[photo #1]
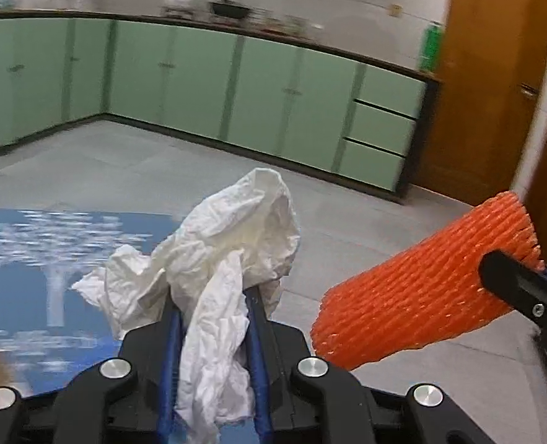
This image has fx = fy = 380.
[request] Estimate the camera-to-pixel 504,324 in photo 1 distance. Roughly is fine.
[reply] 1.3 metres.
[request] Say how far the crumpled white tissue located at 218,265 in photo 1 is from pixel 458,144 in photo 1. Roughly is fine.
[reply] 2.7 metres.
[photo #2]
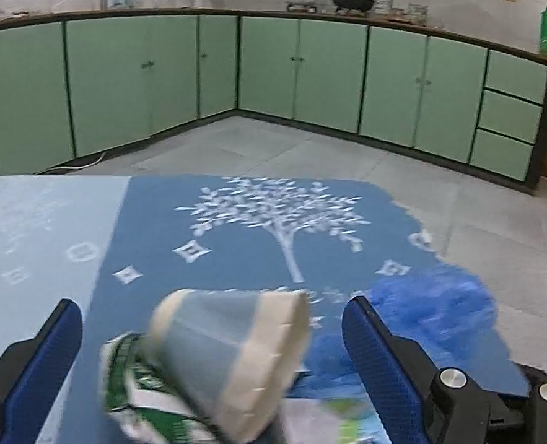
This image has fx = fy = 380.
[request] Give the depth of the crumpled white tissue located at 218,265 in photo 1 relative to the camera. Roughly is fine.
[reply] 0.1 metres.
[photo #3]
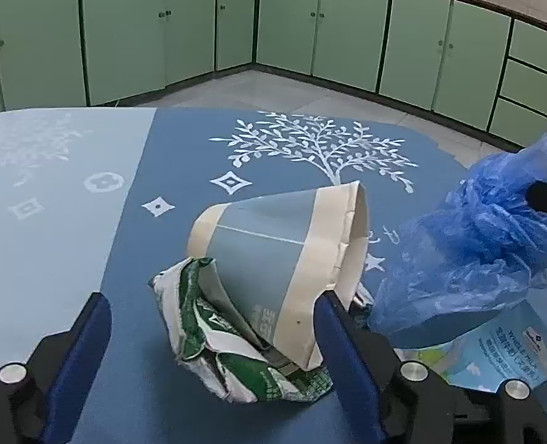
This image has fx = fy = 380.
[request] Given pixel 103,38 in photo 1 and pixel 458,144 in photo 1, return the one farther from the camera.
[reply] Pixel 458,144 in photo 1.
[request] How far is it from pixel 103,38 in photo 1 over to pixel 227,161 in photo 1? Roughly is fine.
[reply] 1.2 metres.
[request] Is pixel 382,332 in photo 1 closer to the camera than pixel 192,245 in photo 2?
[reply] Yep.
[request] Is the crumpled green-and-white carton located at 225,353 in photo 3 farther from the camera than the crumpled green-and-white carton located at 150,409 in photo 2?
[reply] Nope.
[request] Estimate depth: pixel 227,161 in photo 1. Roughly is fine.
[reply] 2.2 metres.
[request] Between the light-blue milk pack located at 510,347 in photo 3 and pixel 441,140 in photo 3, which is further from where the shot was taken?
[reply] Pixel 441,140 in photo 3.
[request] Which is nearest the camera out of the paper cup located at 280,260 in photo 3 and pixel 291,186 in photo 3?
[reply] The paper cup located at 280,260 in photo 3.
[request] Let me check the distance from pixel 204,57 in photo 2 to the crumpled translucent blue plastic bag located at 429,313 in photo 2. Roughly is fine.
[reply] 2.3 metres.
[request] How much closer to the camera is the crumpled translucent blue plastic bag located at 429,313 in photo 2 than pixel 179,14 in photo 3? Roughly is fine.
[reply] 1.6 metres.
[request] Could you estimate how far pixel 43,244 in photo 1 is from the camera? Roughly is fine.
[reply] 0.4 metres.
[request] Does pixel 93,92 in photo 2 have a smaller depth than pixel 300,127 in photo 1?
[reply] Yep.
